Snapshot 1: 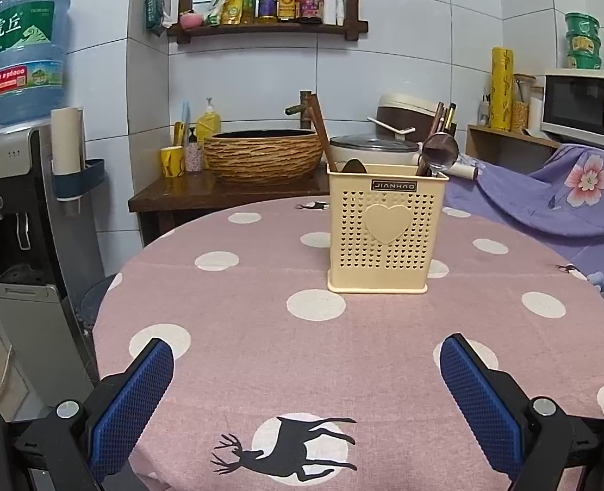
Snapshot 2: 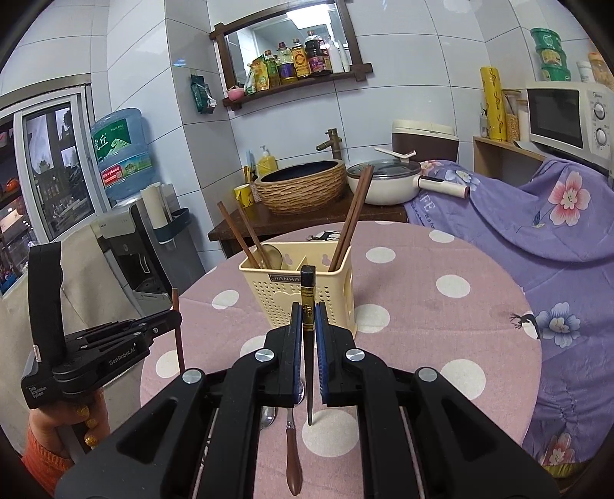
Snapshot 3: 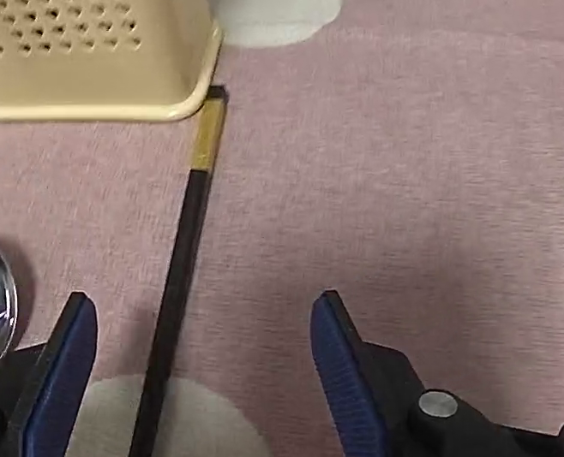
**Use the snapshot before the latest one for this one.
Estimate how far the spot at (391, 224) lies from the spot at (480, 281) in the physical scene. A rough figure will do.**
Best guess: 34 cm.

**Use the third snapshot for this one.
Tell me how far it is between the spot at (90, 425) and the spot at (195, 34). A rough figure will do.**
The distance is about 14 cm.

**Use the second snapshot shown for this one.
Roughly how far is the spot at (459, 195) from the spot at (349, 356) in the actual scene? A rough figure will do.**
I get 72 cm.

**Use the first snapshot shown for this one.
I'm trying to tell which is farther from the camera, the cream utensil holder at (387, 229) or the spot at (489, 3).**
The spot at (489, 3) lies farther out.

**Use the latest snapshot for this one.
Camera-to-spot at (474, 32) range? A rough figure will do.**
I'd say 21 cm.

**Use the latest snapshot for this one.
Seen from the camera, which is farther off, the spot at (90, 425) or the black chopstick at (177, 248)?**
That's the black chopstick at (177, 248).

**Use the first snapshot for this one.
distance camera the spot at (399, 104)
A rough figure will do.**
Its depth is about 107 cm.

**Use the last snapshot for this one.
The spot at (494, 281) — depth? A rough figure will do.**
That's 15 cm.

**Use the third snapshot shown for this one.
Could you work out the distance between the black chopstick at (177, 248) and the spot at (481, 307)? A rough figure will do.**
Around 9 cm.

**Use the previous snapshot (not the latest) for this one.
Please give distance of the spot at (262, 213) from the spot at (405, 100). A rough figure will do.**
It's about 89 cm.

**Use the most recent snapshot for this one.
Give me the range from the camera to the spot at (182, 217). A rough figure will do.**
Depth: 17 cm.

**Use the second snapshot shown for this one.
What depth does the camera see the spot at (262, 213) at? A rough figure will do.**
102 cm.

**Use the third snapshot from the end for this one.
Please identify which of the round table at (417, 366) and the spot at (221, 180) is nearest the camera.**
Pretty sure it's the round table at (417, 366).

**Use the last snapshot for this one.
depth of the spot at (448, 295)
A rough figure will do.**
Approximately 15 cm.

